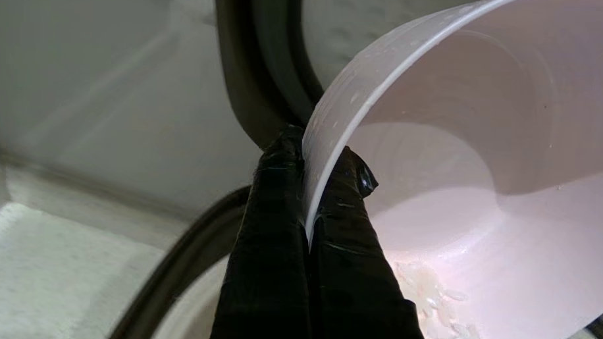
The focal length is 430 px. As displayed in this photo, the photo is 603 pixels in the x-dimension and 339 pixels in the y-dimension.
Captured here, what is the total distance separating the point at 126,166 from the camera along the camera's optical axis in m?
0.373

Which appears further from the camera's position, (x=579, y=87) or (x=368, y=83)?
(x=579, y=87)

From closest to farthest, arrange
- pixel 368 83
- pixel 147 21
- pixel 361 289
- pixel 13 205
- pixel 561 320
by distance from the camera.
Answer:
1. pixel 361 289
2. pixel 368 83
3. pixel 561 320
4. pixel 147 21
5. pixel 13 205

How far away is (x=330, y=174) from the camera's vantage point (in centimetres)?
10.7

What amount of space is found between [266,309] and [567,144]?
0.143 m

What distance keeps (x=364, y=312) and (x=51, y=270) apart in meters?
0.357

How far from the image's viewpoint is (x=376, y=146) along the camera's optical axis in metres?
0.169

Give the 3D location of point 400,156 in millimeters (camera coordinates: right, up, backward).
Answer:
(38, 5, -173)

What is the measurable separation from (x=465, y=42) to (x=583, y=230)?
0.081 m

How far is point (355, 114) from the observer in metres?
0.098

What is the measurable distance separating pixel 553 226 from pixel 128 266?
326 millimetres

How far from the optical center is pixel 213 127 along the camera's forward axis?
0.339m

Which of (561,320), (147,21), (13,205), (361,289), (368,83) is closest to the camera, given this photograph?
(361,289)

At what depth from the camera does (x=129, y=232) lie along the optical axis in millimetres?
391

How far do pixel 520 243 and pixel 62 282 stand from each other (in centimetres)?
33.6

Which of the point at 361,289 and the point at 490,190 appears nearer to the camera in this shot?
the point at 361,289

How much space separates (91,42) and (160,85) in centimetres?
6.0

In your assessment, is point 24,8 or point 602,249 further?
point 24,8

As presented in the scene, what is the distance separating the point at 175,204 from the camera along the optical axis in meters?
0.388

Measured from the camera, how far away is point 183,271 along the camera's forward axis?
0.211 m

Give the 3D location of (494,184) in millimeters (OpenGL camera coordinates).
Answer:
(78, -6, -183)

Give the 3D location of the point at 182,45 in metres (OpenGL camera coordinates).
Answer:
(-0.087, 0.090, -0.307)

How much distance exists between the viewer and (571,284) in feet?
0.523
